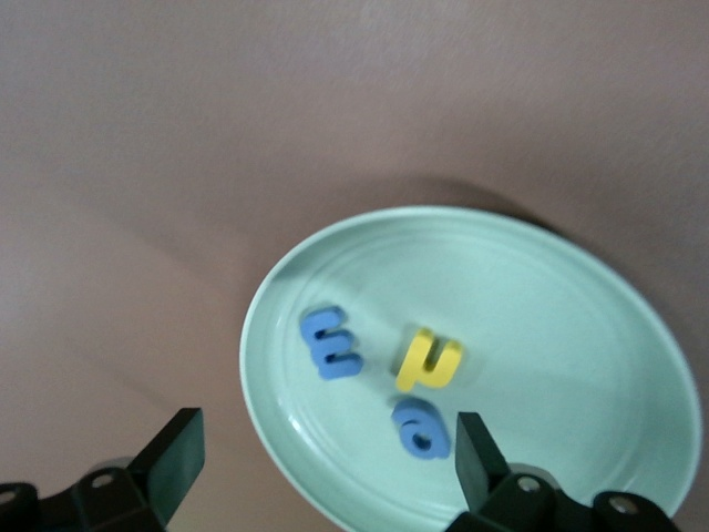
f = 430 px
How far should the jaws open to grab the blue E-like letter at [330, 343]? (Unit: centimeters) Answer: 2cm
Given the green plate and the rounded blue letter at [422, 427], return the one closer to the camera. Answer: The green plate
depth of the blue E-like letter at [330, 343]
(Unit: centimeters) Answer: 22cm
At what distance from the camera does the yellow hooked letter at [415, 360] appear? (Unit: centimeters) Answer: 20cm
